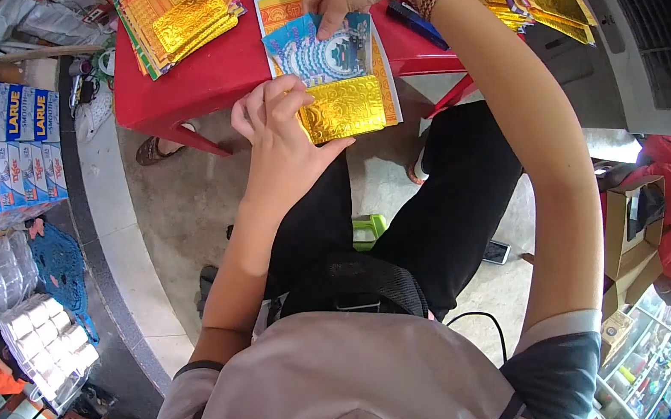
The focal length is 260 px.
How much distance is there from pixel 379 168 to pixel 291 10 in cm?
58.5

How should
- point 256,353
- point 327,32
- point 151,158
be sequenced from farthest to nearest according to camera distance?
point 151,158, point 327,32, point 256,353

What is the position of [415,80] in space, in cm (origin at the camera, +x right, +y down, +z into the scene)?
(26.3, -41.5, 75.5)

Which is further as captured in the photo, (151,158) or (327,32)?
(151,158)

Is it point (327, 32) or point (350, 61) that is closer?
point (327, 32)

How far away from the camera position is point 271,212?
266 mm

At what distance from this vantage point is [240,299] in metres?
0.29

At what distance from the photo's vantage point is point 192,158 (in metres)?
0.76

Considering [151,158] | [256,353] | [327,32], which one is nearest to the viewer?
[256,353]

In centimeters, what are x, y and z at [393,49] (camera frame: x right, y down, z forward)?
(7.2, -19.2, 27.0)

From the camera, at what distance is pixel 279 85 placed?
0.743 ft

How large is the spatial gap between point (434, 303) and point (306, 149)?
12.93 inches

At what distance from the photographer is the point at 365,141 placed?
2.533ft

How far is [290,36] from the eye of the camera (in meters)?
0.24

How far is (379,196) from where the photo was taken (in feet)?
2.65

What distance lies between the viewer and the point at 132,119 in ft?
0.87

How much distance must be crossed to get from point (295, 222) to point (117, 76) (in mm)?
357

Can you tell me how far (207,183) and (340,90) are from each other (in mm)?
668

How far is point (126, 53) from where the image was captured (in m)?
0.24

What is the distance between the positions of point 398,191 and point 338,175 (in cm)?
45.6

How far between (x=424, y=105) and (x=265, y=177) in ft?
2.22

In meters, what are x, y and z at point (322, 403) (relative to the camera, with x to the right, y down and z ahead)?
(-0.008, 0.139, 0.152)
